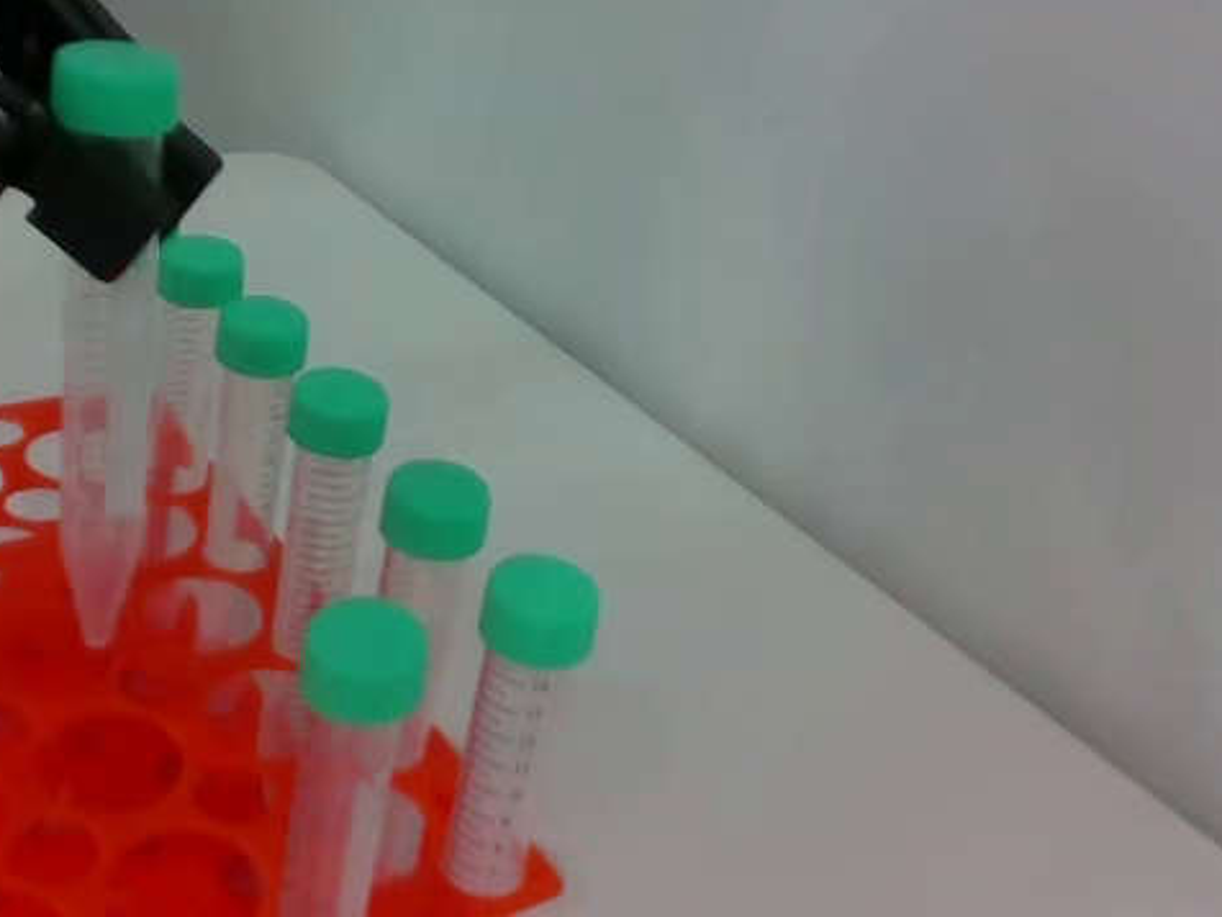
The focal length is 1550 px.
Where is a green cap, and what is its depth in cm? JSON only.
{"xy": [368, 646], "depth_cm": 25.6}
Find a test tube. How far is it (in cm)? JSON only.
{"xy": [540, 615], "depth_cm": 28.0}
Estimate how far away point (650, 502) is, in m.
0.508
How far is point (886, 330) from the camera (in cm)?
48.5
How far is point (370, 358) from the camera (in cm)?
55.9
